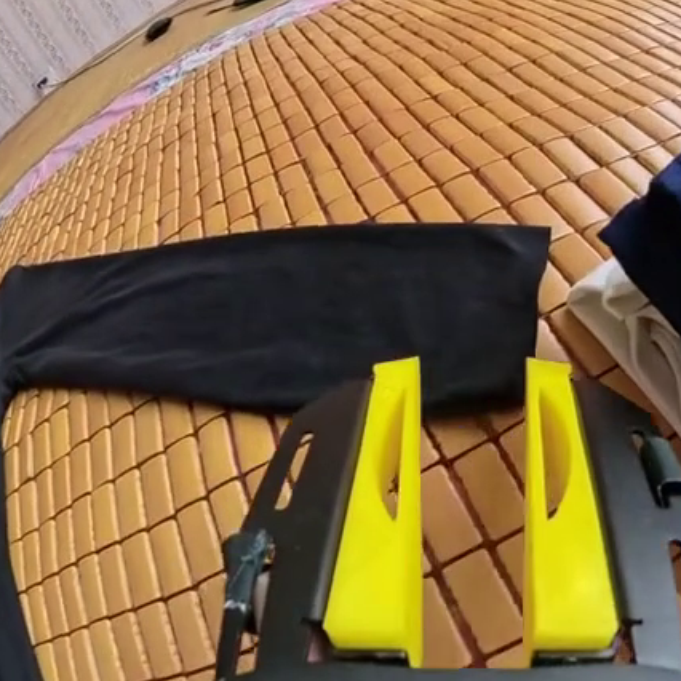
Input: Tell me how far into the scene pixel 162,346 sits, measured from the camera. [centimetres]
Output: 30.0 centimetres
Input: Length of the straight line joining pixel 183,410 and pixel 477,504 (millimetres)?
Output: 182 millimetres
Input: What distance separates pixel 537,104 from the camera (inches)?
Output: 11.2 inches
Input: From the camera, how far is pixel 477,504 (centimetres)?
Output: 17.0 centimetres
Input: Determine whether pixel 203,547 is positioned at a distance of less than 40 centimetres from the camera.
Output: Yep
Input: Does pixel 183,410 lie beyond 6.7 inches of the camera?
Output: Yep
